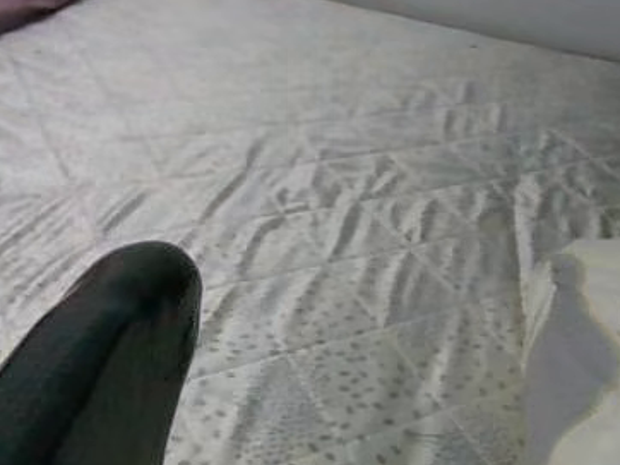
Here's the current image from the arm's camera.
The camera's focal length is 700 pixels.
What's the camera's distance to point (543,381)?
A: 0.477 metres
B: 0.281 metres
A: 0.477 metres

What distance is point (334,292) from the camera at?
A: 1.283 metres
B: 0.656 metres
B: 0.656 metres

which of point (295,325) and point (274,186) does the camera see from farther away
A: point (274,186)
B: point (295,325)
A: point (274,186)

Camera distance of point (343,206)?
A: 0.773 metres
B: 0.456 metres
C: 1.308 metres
A: 0.773 metres

